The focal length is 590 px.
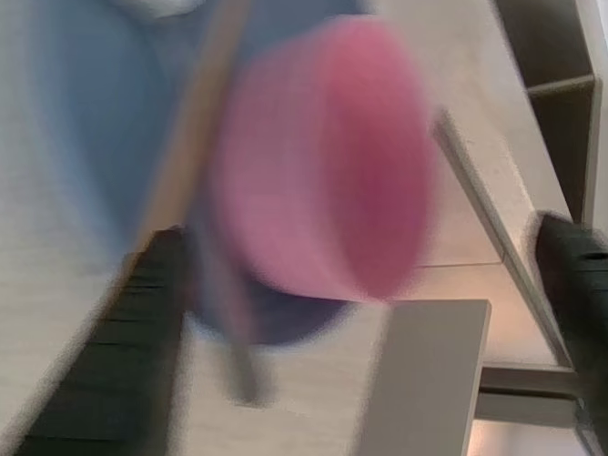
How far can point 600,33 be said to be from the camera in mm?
966

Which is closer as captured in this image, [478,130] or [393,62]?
[393,62]

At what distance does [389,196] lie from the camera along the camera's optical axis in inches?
9.35

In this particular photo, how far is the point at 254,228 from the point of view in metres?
0.210

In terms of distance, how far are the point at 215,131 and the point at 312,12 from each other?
81 mm

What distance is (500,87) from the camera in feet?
1.728

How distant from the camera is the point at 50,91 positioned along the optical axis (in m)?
0.176

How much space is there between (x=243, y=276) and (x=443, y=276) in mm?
630

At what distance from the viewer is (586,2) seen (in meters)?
0.923

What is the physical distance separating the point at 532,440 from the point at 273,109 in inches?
39.52

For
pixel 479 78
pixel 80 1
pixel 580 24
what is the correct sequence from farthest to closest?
pixel 580 24
pixel 479 78
pixel 80 1

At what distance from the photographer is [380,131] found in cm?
23.8

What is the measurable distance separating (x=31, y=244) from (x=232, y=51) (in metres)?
0.108

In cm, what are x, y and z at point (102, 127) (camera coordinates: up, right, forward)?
(3.1, -6.4, 19.1)

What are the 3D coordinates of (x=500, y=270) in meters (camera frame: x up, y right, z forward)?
(-0.055, 0.252, 0.755)

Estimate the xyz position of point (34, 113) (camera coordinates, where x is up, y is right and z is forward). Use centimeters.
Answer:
(3.4, -8.0, 18.0)

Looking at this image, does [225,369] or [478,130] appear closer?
[225,369]

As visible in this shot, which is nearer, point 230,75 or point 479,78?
point 230,75

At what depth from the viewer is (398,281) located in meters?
0.229

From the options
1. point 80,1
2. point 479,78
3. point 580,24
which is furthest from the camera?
point 580,24

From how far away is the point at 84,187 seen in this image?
182mm

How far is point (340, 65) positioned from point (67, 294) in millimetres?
121

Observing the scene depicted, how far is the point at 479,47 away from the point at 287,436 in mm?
363
